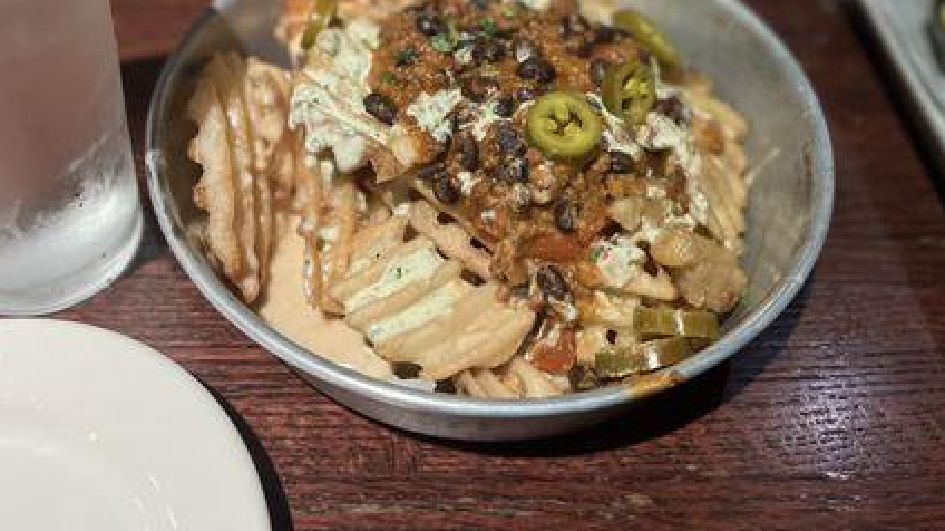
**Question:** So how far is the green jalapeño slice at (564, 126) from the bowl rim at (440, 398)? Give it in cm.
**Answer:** 9.9 cm

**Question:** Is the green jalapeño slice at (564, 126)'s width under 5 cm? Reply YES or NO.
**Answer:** YES

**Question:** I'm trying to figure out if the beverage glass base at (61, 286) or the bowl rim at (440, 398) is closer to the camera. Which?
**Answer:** The bowl rim

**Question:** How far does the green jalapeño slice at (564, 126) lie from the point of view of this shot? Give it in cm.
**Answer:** 48.5 cm

